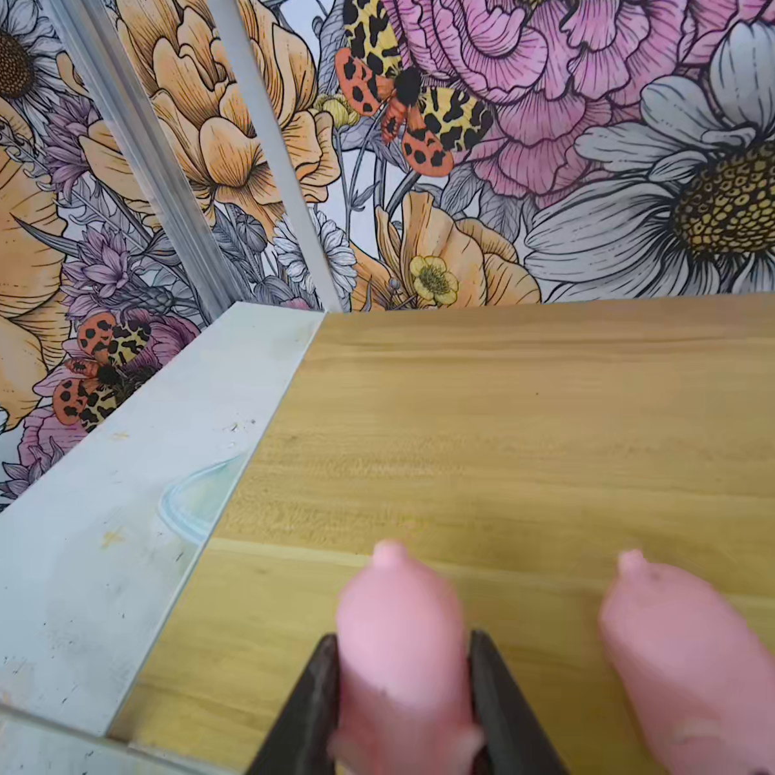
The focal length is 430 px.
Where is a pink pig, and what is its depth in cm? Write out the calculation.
Pixel: (405, 730)
Edges: (339, 657), (467, 657)
Size in pixels = 467 - 339 = 128 px
Actual size ~ 2.4 cm
Distance = focal length * actual size / size in pixels = 430 * 2.4 / 128 = 8.1 cm
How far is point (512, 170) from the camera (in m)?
0.39
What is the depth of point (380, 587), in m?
0.09
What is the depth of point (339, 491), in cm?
16.7
